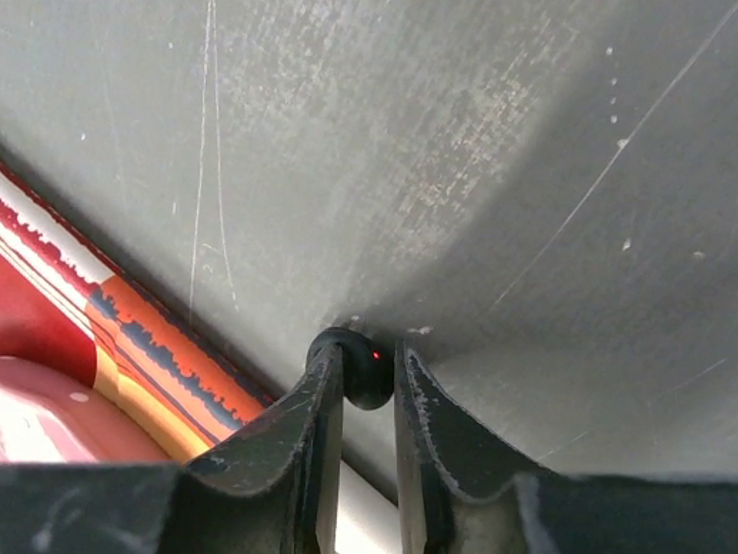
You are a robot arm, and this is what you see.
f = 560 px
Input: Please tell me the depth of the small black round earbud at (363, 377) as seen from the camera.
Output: 147mm
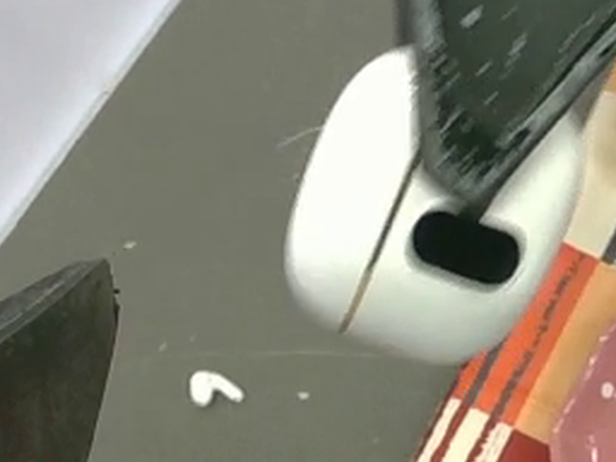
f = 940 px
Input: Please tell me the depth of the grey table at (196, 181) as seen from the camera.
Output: 634mm
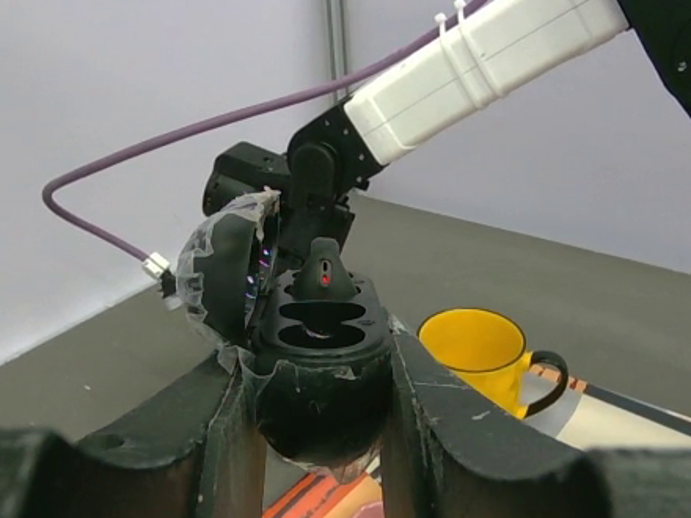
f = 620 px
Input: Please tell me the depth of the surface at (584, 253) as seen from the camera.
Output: 800mm
